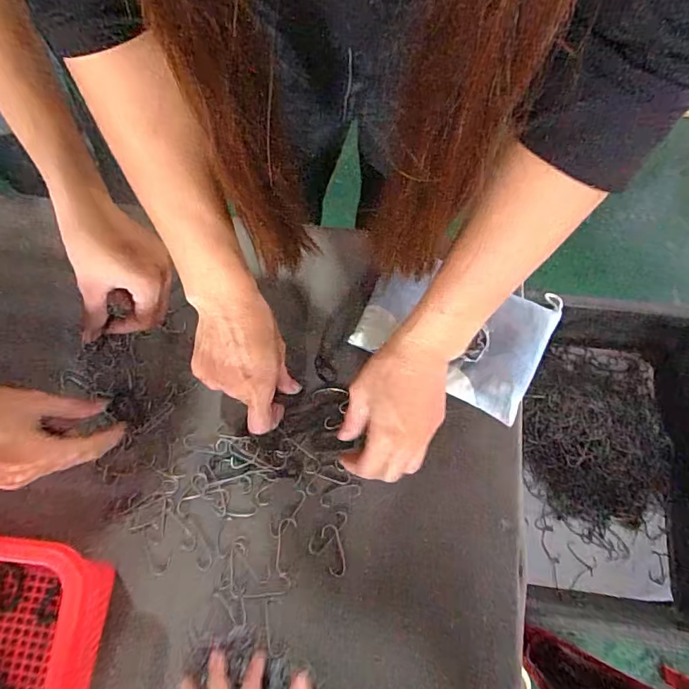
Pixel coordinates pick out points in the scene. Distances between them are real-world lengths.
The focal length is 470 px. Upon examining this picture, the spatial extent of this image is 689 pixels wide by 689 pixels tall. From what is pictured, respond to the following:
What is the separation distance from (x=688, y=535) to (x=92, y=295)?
0.660m

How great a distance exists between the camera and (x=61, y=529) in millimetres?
404

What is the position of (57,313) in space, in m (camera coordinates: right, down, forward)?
(-0.282, -0.030, 0.467)

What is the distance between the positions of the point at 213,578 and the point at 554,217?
0.376m

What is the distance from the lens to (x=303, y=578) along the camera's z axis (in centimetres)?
39.6

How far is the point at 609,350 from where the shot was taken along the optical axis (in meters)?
0.639

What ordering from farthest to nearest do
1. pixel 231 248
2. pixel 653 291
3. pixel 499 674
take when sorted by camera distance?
1. pixel 653 291
2. pixel 499 674
3. pixel 231 248

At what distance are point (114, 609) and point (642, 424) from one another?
60.4 cm

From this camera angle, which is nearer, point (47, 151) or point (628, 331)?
point (47, 151)

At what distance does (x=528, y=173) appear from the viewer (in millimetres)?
262

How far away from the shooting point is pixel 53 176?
0.355 meters

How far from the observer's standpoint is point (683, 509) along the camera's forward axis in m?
0.541

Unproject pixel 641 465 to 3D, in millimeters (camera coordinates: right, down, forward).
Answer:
(350, 142, 560)

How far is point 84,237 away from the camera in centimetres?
36.2

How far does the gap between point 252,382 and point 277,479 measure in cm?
10.3

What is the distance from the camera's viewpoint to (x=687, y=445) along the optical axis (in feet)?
1.793

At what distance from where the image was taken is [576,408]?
22.54 inches

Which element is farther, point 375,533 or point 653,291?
point 653,291

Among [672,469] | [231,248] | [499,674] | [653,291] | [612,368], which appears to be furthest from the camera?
[653,291]

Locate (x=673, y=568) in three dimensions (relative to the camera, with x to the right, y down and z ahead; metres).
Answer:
(0.380, 0.258, 0.548)

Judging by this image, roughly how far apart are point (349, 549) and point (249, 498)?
0.097 meters

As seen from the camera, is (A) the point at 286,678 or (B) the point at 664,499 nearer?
(A) the point at 286,678

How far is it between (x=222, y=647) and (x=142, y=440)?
0.184 meters
